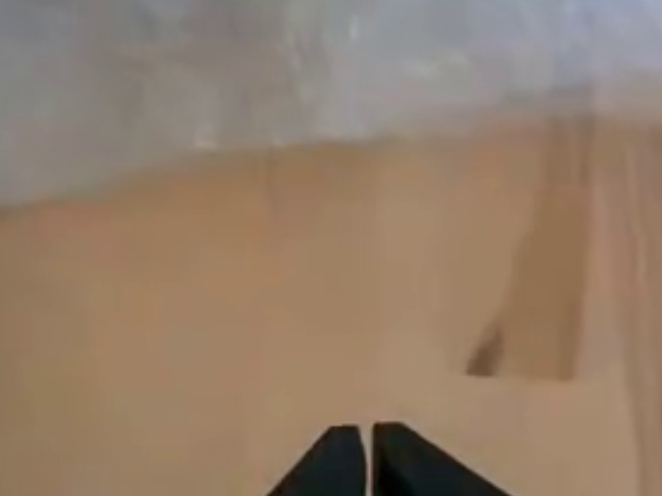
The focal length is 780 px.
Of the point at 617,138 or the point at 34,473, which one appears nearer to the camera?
the point at 34,473

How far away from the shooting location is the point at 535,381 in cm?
19.2

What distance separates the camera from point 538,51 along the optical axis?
0.235 meters

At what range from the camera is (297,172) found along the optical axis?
0.684 ft

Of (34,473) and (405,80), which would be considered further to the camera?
(405,80)

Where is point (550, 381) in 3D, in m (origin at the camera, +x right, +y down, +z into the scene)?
(0.053, 0.033, 0.193)

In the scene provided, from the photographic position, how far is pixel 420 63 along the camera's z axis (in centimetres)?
22.8

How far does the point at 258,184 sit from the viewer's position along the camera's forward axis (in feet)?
0.673

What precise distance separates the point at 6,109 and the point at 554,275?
0.493 feet

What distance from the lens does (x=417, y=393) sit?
18.7cm

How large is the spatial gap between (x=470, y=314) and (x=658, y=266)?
5.3cm

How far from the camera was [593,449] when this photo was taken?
0.187m

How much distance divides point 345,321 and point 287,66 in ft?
0.249

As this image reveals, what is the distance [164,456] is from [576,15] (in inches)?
6.83

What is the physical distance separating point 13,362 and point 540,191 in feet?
0.466

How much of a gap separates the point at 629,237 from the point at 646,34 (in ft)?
0.222

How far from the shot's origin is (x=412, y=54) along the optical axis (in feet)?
0.751

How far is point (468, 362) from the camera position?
0.192 metres

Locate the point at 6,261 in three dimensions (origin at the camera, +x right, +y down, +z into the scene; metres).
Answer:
(-0.081, 0.003, 0.188)

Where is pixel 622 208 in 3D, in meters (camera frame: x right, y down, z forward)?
(0.077, -0.010, 0.216)
